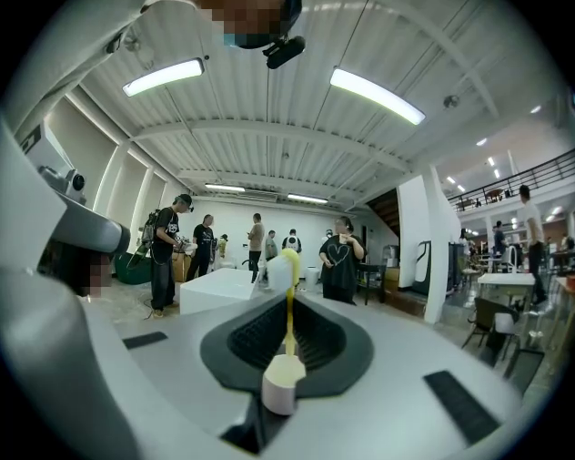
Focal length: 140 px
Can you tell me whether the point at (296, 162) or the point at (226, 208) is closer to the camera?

point at (296, 162)

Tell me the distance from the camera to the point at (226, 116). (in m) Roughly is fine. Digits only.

1.5

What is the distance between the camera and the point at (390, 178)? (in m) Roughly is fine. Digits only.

2.3

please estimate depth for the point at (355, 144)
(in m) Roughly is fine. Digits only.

1.8

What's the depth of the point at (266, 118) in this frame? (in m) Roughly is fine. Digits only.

1.5

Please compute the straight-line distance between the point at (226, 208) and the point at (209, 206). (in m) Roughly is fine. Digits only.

0.5

